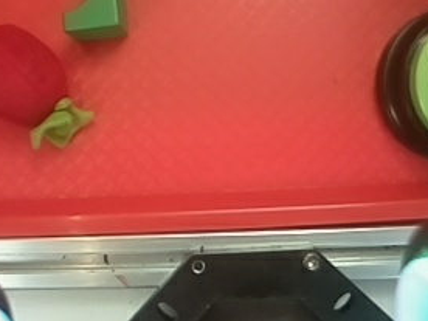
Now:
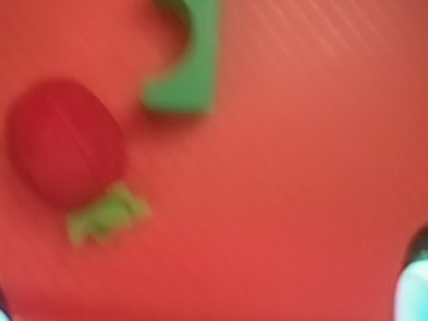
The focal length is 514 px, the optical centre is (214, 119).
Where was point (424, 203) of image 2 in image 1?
[325, 75]
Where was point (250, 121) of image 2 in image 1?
[166, 35]
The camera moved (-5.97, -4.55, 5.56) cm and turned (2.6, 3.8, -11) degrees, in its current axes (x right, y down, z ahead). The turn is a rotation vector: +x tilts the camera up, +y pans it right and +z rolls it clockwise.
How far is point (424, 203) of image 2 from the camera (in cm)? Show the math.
Same point in image 1: (325, 75)
Lens distortion: small
With the camera's turn undone = (325, 75) rotated by (-2.6, -3.8, 11) degrees = (294, 117)
Parallax in x = 294 - 424 = -130 px
Pixels from centre = 294 - 214 = 80 px
Depth = (focal length × move right - pixels from centre × move ahead) / parallax = (514 × (-5.97) - 80 × 5.56) / (-130) = (-3068.58 - 444.8) / (-130) = -3513.38 / (-130) = 27.0 cm
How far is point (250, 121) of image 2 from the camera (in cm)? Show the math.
Same point in image 1: (166, 35)
Lens distortion: small
With the camera's turn undone = (166, 35) rotated by (-2.6, -3.8, 11) degrees = (147, 47)
Parallax in x = 147 - 250 = -103 px
Pixels from centre = 147 - 214 = -67 px
Depth = (focal length × move right - pixels from centre × move ahead) / parallax = (514 × (-5.97) - (-67) × 5.56) / (-103) = (-3068.58 - (-372.52)) / (-103) = -2696.06 / (-103) = 26.2 cm
